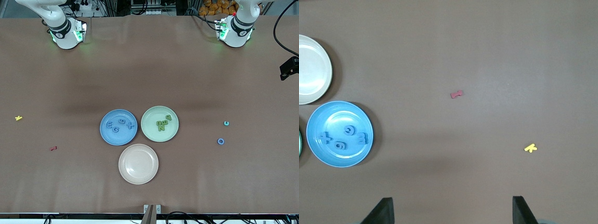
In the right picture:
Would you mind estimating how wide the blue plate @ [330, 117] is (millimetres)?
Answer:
Around 195 mm across.
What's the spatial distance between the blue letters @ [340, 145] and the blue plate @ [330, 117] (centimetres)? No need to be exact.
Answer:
I get 9 cm.
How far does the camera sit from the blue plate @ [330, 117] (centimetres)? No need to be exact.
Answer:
The blue plate @ [330, 117] sits about 60 cm away.
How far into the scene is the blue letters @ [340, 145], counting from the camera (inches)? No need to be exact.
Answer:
Roughly 24 in.
